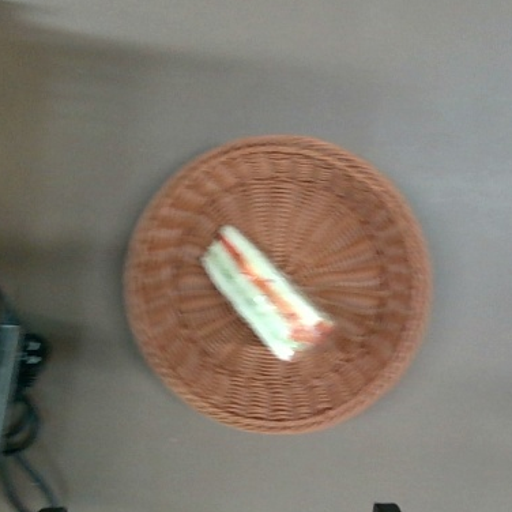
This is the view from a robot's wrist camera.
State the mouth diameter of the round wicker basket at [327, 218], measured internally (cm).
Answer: 27.2 cm
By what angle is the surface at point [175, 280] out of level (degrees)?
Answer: 45°
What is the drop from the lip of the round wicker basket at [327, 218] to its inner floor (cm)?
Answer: 4.3 cm
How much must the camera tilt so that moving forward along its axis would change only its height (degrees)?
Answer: 6°
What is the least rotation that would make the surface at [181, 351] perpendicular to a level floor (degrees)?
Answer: 40°
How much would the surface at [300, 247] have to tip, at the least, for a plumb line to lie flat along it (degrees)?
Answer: 89°
